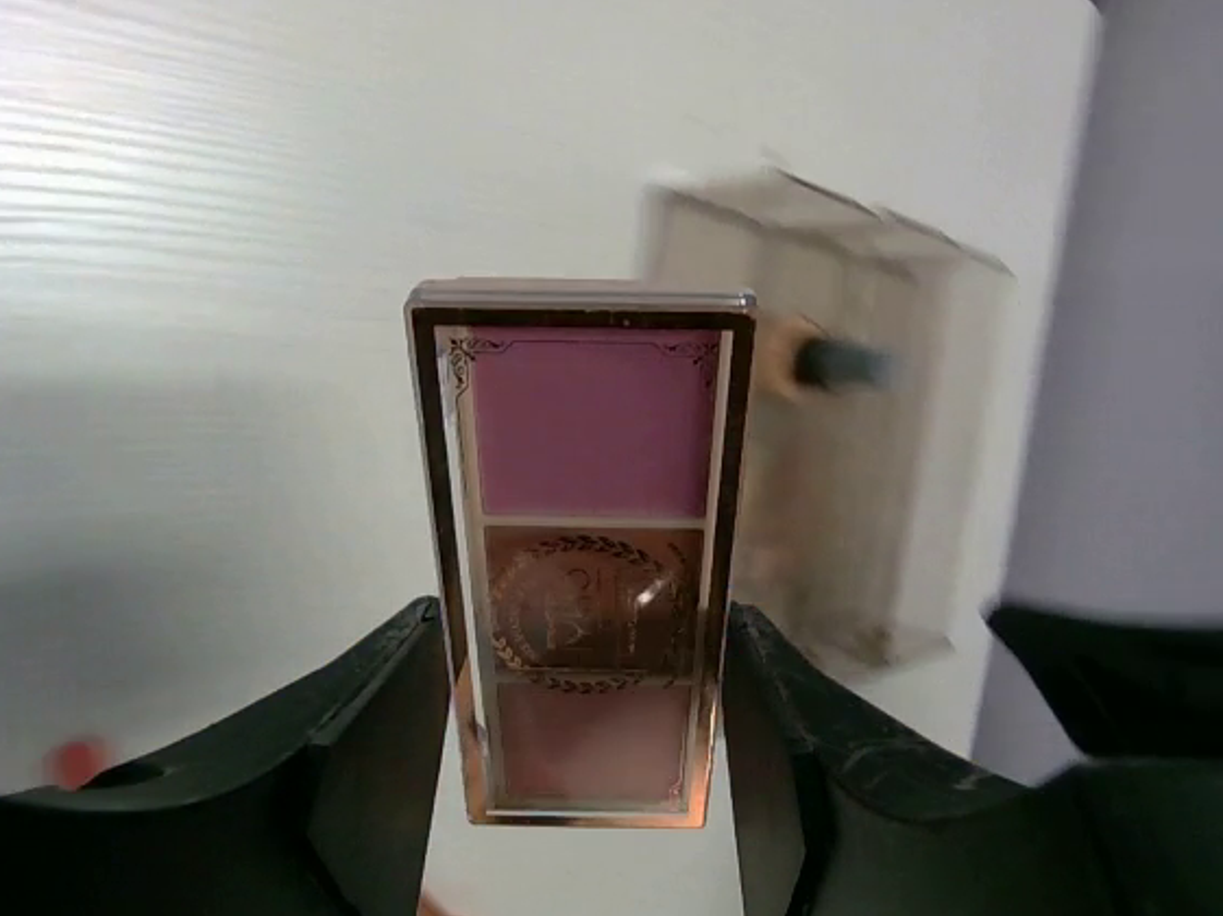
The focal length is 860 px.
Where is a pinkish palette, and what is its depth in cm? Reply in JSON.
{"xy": [583, 404], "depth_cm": 11.5}
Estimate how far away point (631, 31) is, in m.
0.334
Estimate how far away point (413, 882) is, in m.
0.118
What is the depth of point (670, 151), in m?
0.362
